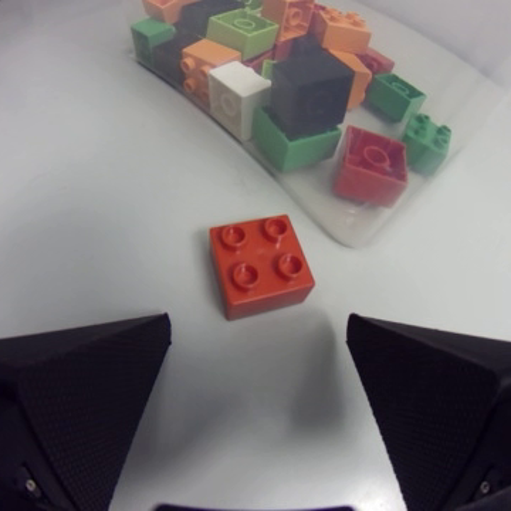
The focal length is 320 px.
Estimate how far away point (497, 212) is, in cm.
17.7
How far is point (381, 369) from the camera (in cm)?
8.1
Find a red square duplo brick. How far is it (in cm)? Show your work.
Location: (263, 266)
Edge pixels: (216, 275), (303, 253)
Span in the image = √((303 - 216)² + (275 - 253)²) = 90 px
Physical span ≈ 3.2 cm
Distance = focal length · physical span / span in the image = 320 · 3.2 / 90 = 11.4 cm
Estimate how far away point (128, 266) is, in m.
0.127
